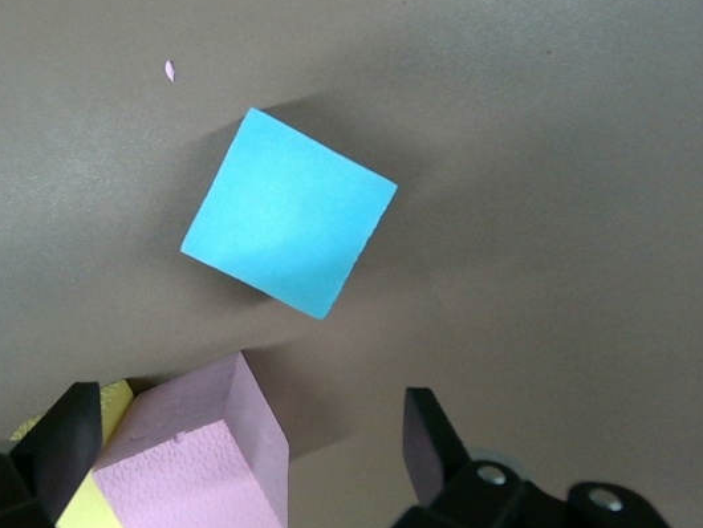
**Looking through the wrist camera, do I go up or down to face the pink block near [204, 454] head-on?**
down

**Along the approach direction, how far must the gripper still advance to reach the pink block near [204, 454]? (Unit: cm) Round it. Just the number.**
4

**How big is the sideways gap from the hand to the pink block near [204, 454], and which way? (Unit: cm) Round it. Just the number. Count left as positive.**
2

